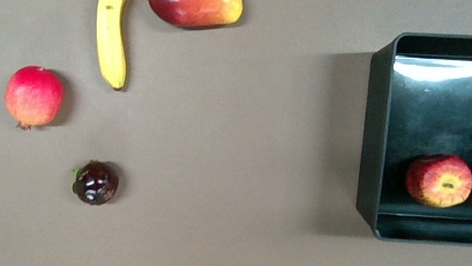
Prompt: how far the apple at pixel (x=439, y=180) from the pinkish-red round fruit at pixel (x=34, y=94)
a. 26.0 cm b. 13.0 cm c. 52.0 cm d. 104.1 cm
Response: c. 52.0 cm

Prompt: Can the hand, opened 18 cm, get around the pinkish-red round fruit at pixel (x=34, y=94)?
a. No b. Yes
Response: b. Yes

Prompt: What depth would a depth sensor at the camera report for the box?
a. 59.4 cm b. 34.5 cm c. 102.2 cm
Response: a. 59.4 cm

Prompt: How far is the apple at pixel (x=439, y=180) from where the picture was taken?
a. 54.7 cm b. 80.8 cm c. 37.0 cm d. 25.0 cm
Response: a. 54.7 cm

